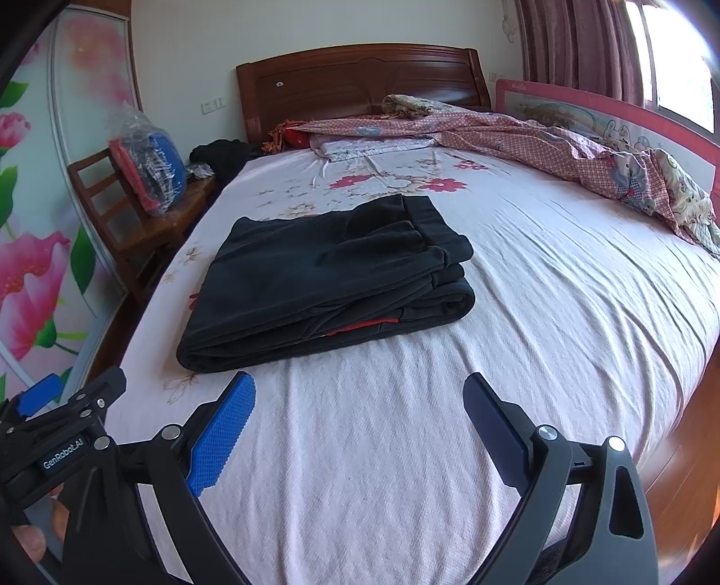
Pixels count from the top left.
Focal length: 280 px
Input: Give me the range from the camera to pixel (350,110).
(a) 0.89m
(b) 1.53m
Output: (b)
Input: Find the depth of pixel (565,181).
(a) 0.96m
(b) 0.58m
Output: (b)
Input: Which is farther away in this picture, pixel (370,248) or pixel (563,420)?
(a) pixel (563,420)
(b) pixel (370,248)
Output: (b)
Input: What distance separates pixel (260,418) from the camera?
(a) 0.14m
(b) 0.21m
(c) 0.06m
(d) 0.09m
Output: (b)
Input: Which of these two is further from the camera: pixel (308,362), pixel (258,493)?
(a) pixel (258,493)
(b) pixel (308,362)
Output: (b)
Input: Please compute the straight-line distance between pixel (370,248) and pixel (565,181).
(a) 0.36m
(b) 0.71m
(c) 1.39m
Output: (b)
